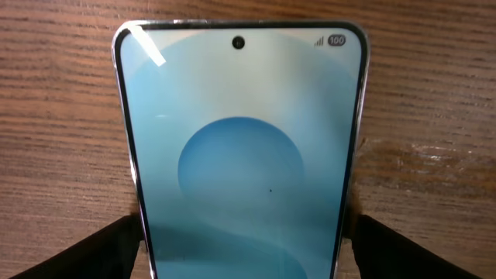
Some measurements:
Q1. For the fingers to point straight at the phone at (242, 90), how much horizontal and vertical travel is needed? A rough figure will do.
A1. 0 centimetres left; 5 centimetres up

